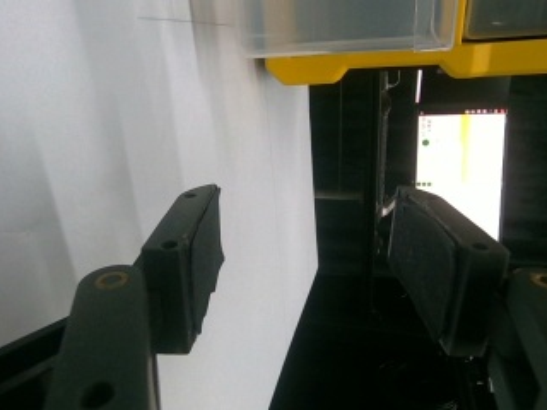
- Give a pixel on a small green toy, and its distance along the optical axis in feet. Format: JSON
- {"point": null, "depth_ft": null}
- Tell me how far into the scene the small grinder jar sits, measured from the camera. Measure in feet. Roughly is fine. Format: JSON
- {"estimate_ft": null}
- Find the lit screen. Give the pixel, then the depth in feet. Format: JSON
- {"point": [462, 168], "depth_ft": 5}
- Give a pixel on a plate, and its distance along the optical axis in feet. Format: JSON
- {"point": null, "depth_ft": null}
